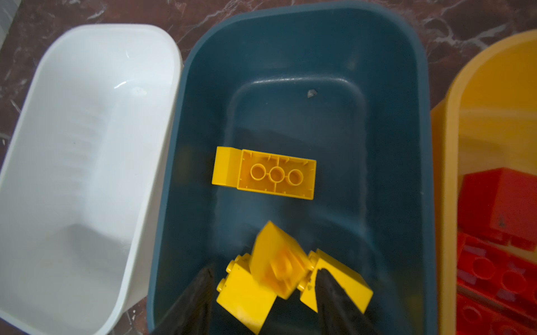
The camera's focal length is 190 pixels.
which direction does the stray yellow lego located at (347, 277) need to go to line up with the gripper, right or left as seen in the picture?
left
If the yellow tub located at (483, 120) is your reference, is the stray yellow lego located at (347, 277) up or down in this image?
down
Relative to the stray yellow lego located at (347, 277), which way is the yellow tub located at (483, 120) in the photo: right or left?
right
